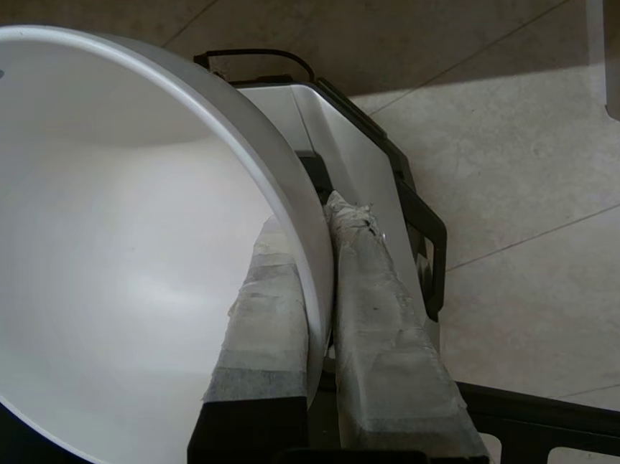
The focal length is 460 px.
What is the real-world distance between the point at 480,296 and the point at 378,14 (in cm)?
54.7

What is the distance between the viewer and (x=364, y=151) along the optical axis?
0.631 meters

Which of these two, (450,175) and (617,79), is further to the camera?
(450,175)

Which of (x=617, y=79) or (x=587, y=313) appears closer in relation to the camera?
(x=617, y=79)

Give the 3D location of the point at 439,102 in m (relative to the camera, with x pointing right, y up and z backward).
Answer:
(0.218, 0.221, -0.806)

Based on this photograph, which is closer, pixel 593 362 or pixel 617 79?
pixel 617 79

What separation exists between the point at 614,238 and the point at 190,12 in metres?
0.862

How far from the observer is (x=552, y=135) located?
2.549 ft

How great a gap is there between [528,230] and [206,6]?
718mm

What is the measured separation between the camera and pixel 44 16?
0.957 m

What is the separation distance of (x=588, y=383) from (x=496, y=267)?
0.317 meters

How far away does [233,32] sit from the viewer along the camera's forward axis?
0.866m

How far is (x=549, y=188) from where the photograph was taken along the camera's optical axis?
80.5 cm

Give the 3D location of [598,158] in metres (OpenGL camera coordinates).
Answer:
(0.460, 0.117, -0.770)

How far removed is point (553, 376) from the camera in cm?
95.3

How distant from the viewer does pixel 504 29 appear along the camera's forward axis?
0.746 meters

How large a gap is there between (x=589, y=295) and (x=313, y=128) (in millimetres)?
604

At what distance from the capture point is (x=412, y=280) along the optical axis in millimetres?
680

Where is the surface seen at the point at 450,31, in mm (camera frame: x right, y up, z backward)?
(225, 325, -768)

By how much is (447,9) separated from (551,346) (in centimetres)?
65.4

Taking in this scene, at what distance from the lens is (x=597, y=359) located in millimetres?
912
